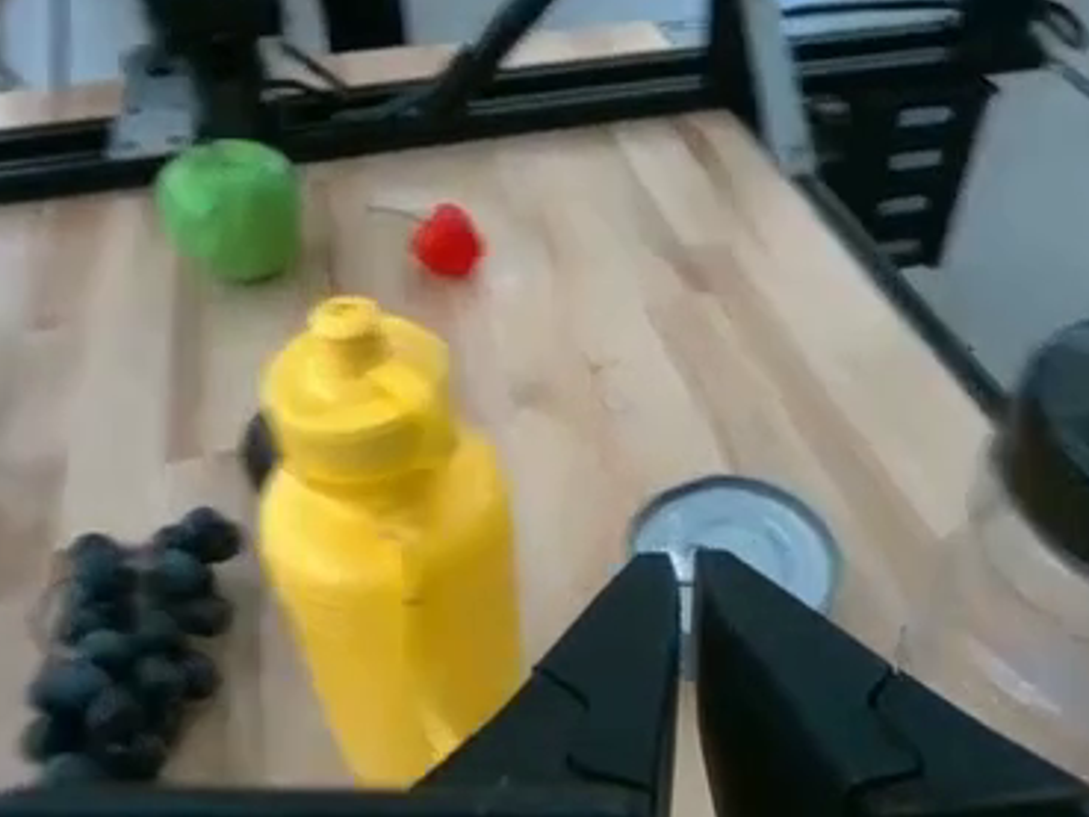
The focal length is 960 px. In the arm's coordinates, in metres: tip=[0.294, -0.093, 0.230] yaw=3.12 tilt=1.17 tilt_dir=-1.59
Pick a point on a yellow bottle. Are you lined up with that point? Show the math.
Yellow bottle: at (379, 529)
Spot straight below the gripper: below the image
Gap right in the image ≈ -0.068 m
Gap up in the image ≈ 0.097 m
Image right, in the arm's axes = (cos(yaw), sin(yaw)) = (cos(3.12), sin(3.12)) = (-1.000, 0.022)
Image up, in the arm's axes = (-sin(yaw), cos(yaw)) = (-0.022, -1.000)
Move = gap right · image right + gap up · image up = -0.068 · (-1.000, 0.022) + 0.097 · (-0.022, -1.000) = (0.066, -0.098) m
Target = tip + move = (0.294, -0.093) + (0.066, -0.098) = (0.360, -0.191) m
Distance to move = √(0.066² + (-0.098)²) = 0.118 m
Lined up (within 0.02 m)? 0.118 ≥ 0.02, so no
